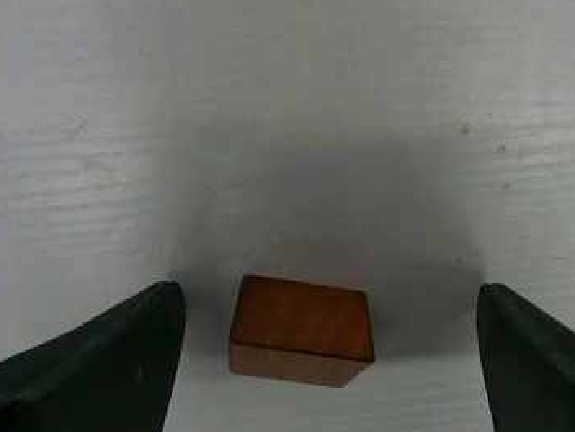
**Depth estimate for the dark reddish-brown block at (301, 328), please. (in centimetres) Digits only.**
14.2

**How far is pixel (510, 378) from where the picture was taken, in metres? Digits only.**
0.115

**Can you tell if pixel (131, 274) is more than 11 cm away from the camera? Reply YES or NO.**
YES

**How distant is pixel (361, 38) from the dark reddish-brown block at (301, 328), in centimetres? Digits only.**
6.4

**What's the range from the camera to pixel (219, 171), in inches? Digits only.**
5.7

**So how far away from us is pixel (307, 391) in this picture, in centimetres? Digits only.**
16.4

